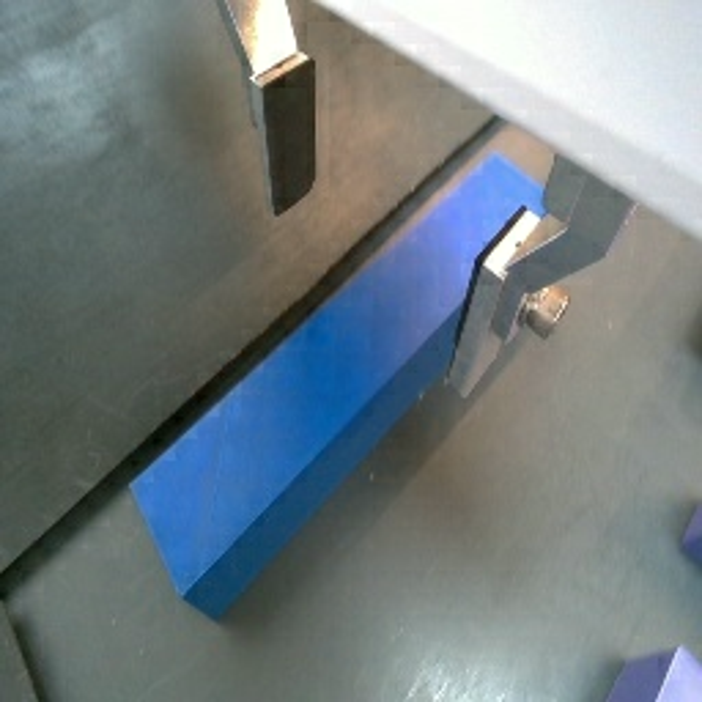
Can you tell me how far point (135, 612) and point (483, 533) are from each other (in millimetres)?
140

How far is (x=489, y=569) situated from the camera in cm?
16.9

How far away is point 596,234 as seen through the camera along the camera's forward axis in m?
0.10

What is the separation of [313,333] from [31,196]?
11.7 centimetres

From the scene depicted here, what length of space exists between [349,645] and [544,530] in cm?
8.6

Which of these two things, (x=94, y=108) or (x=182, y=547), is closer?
(x=182, y=547)

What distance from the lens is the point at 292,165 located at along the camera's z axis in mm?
163

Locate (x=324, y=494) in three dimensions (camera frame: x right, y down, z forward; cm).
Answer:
(-0.7, 4.4, 17.8)

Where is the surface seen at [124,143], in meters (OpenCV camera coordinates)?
(-0.092, -0.066, 0.179)

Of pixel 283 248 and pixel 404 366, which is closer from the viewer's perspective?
pixel 404 366

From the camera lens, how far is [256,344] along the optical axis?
21.2 centimetres

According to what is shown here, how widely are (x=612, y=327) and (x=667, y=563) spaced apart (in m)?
0.09

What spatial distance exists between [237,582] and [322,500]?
4.1 cm

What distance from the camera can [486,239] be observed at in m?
0.19

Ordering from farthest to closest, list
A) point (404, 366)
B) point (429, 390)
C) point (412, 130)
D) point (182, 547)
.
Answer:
1. point (412, 130)
2. point (429, 390)
3. point (404, 366)
4. point (182, 547)

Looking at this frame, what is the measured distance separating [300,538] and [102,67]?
167 millimetres

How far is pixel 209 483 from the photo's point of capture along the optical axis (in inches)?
5.84

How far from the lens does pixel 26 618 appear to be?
0.544ft

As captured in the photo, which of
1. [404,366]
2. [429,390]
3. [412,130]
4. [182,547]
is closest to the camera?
[182,547]

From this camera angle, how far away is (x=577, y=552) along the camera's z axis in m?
0.17

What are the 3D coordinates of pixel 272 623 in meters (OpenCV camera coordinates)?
(-0.027, 0.077, 0.163)

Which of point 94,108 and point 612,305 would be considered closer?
point 94,108

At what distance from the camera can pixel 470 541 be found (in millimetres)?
173
